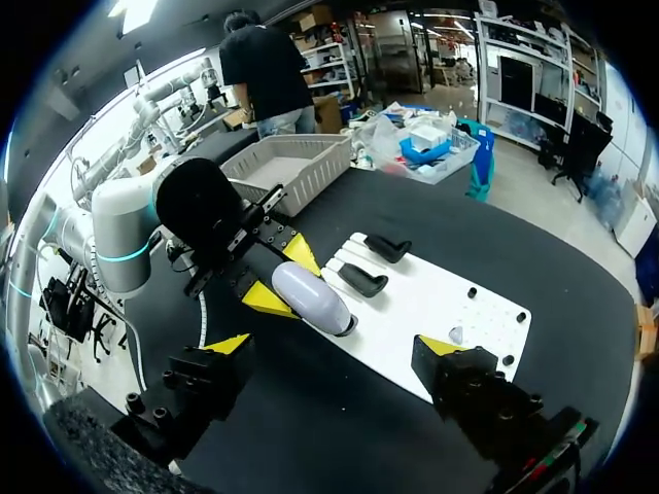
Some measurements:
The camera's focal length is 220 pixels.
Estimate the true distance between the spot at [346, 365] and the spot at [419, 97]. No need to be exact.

Approximately 487 cm

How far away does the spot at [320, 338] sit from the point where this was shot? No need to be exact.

Approximately 26 cm

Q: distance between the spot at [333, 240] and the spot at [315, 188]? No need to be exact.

Approximately 15 cm

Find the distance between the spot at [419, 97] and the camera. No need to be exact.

Approximately 326 cm

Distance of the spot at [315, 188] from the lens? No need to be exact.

Approximately 44 cm

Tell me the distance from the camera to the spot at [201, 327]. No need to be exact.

Approximately 31 cm

